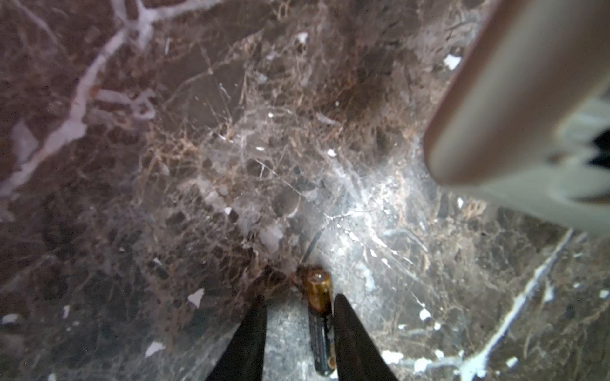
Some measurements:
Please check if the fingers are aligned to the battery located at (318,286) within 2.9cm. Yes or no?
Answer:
yes
